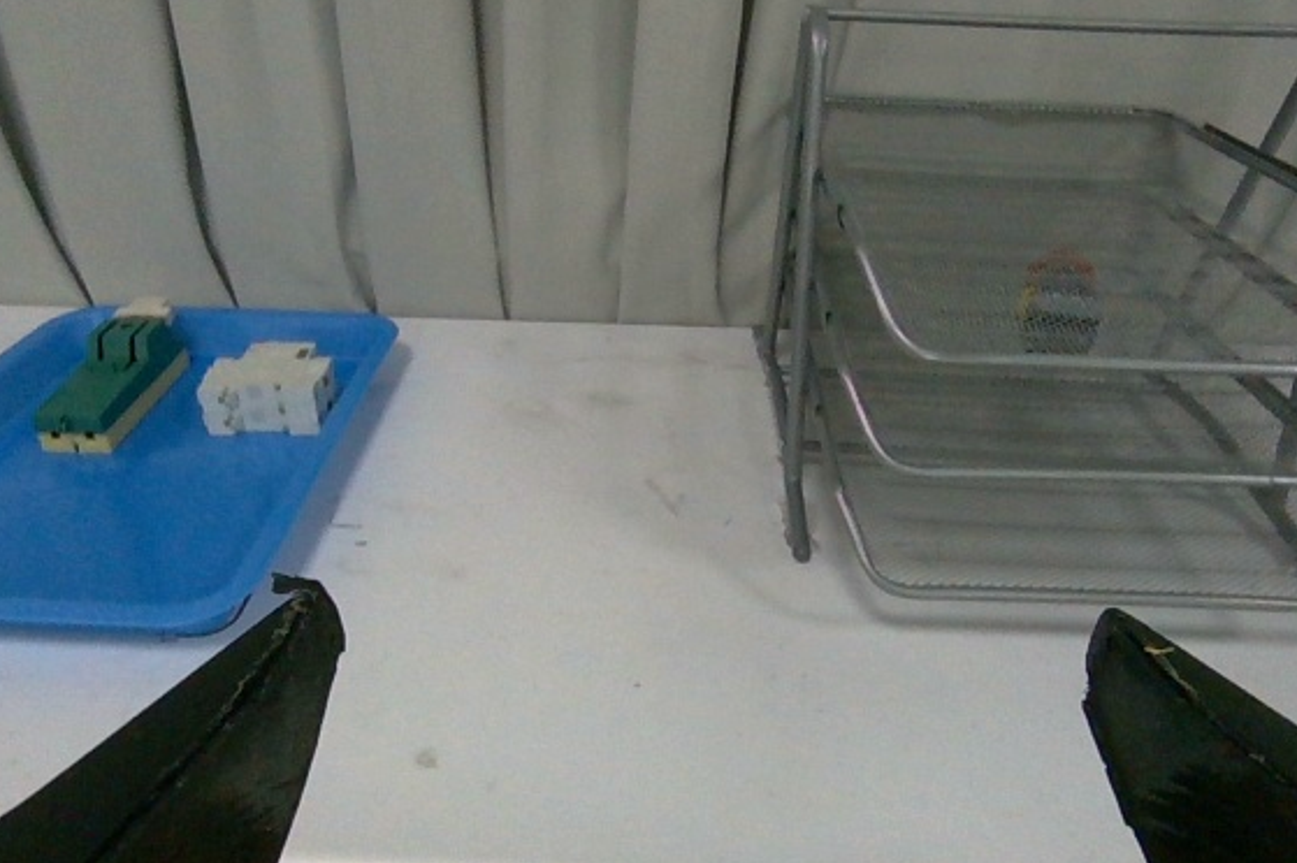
the white blocky component seen at (277,386) real width	3.3 in
the white blocky component seen at (277,386) range from camera	23.0 in
